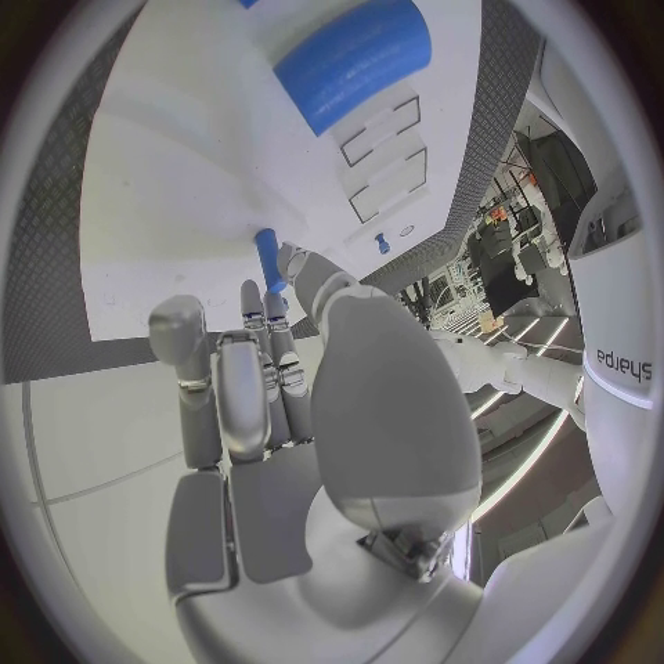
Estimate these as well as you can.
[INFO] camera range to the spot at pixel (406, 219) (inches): 7.9
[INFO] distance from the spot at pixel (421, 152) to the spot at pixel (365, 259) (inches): 6.2
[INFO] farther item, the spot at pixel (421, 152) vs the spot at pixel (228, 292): spot at pixel (228, 292)
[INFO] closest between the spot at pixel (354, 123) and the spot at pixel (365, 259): spot at pixel (354, 123)
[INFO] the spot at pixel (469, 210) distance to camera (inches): 9.9
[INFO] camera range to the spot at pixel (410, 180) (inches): 5.3
